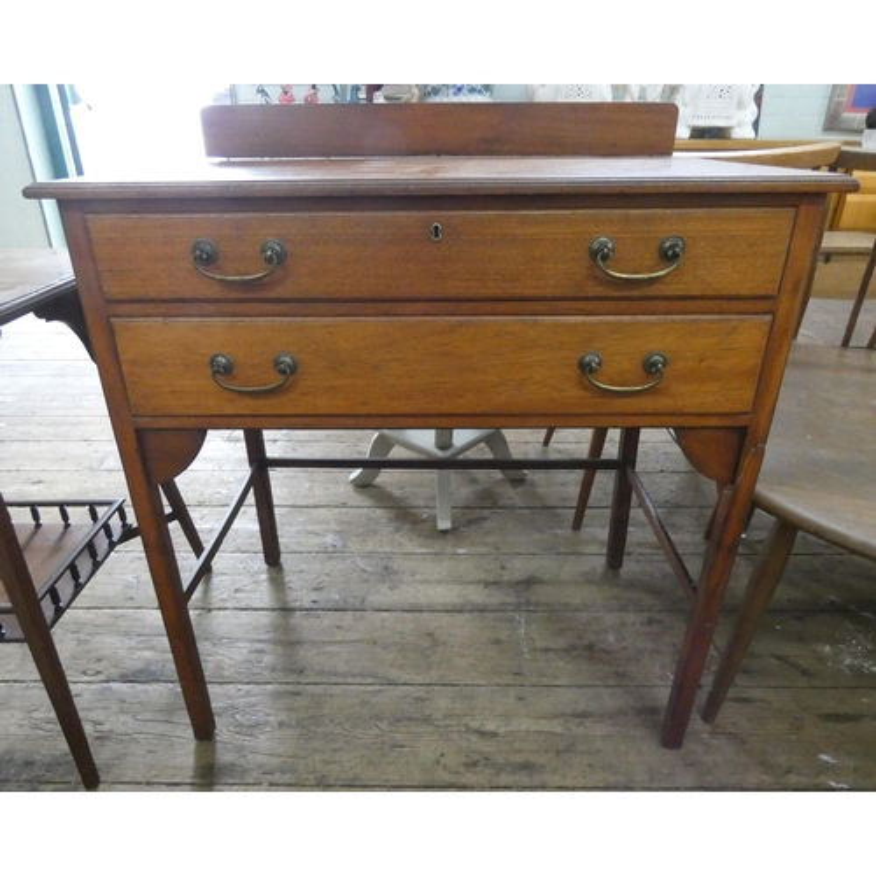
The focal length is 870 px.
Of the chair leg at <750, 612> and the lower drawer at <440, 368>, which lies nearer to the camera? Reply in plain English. Closer: the lower drawer
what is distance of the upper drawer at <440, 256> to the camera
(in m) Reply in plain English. Roughly 0.947 m.
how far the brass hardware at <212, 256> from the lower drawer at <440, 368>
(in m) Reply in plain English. Around 0.280 m.
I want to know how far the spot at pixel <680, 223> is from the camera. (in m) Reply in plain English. 0.936 m, roughly.
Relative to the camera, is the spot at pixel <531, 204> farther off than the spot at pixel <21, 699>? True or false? false
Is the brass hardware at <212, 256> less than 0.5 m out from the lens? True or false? false
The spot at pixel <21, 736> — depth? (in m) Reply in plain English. About 1.307 m from the camera.
